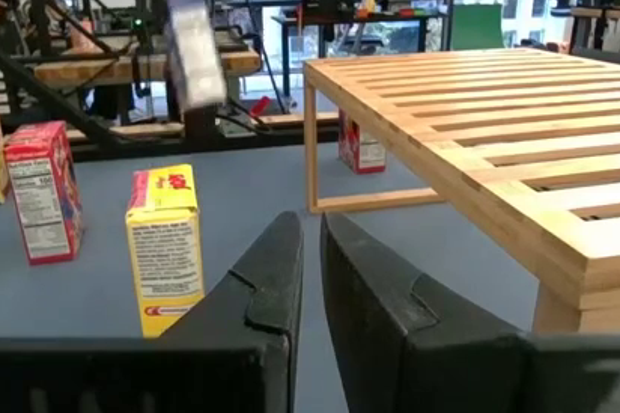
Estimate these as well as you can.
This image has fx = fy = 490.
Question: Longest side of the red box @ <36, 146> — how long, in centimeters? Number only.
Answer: 13.1

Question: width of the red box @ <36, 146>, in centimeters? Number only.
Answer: 5.6

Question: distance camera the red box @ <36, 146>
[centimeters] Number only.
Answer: 43.4

